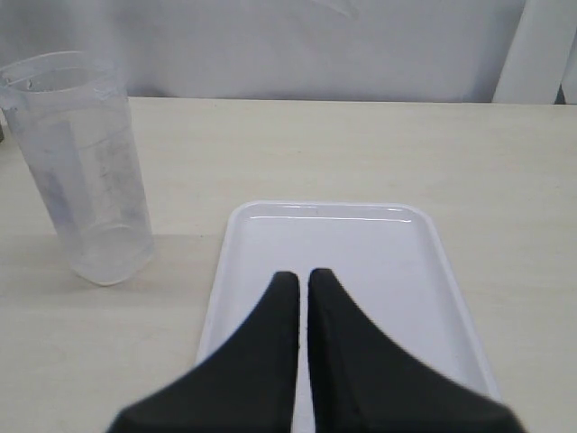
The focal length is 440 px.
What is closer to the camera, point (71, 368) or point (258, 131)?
point (71, 368)

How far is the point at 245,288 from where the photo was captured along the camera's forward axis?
14.58 inches

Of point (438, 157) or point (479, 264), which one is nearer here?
point (479, 264)

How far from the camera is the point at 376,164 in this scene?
0.540 m

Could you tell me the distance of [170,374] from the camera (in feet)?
1.006

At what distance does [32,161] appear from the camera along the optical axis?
30.0cm

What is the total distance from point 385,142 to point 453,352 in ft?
1.053

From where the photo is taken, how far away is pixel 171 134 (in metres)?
0.595

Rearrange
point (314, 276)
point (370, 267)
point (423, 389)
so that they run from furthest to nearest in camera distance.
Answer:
point (370, 267) → point (314, 276) → point (423, 389)

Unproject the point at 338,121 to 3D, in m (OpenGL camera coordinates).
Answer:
(0.073, 0.111, -0.637)

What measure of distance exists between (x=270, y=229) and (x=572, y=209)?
31.8 centimetres

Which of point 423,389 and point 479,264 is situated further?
point 479,264

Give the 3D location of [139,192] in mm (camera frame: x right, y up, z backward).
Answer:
(-117, 5, -352)

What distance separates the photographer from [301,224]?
439mm

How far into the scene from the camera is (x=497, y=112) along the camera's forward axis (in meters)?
0.670

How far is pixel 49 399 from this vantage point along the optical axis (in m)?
0.291

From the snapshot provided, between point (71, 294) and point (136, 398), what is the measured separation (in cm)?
11.7

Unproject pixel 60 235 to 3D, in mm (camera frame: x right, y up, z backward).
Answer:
(-175, -29, -347)

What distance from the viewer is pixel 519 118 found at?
0.653 m

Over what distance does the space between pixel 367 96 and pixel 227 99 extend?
0.727 feet

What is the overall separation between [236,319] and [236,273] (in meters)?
0.049

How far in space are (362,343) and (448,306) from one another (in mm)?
303

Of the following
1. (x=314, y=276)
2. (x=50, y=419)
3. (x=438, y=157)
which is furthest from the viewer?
(x=438, y=157)
